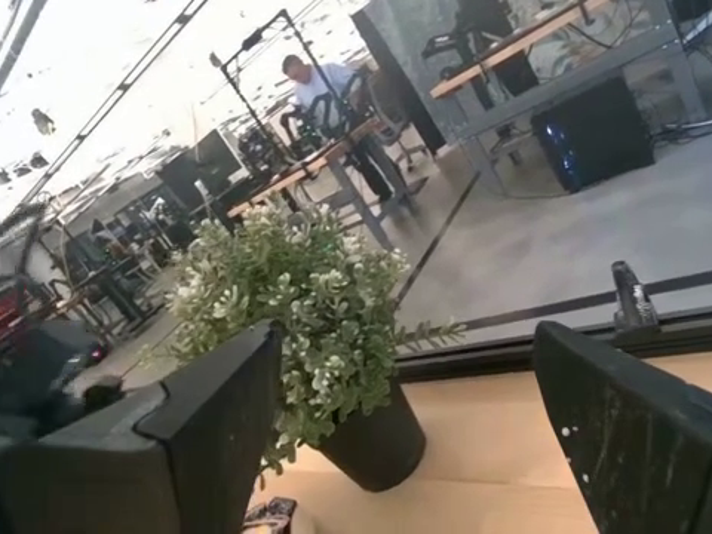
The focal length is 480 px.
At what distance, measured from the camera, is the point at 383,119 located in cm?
311.0

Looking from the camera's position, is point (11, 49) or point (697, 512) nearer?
point (697, 512)

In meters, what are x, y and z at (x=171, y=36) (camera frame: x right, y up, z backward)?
(-1.125, 1.408, -2.940)

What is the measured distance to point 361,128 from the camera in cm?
290.9

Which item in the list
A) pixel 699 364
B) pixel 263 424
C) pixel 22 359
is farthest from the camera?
pixel 22 359

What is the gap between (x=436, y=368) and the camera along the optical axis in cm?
42.7

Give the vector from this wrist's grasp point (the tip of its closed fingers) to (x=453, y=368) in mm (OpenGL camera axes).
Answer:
(70, -70, -306)

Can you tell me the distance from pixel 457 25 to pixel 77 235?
2.880 metres

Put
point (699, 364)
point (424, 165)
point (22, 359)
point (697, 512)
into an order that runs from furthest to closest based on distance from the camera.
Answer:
point (424, 165) > point (22, 359) > point (699, 364) > point (697, 512)

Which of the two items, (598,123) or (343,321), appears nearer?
(343,321)

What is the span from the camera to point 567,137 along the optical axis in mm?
1973

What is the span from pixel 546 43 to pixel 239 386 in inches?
97.44

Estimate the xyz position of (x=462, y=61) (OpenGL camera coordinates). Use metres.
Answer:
(0.503, 0.972, -2.245)

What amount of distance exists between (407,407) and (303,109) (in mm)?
2851

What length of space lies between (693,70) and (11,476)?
98.95 inches

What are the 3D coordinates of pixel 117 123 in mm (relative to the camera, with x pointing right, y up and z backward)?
(-1567, 944, -3193)

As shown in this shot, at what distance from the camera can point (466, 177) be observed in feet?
9.728

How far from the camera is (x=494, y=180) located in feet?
8.098

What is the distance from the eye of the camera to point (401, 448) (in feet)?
1.122

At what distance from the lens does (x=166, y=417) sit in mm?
63

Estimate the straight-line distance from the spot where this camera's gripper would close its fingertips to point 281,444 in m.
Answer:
0.183

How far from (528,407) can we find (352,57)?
2.875 m

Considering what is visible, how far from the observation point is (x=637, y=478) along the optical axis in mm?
73

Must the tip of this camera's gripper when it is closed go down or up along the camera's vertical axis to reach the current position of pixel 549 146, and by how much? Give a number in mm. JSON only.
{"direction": "up", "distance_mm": 531}

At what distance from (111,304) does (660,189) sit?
3.488 meters

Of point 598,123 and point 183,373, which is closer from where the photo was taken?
point 183,373

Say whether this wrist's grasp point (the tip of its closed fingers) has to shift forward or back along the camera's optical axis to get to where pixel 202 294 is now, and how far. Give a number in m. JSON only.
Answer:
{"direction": "forward", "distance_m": 0.166}
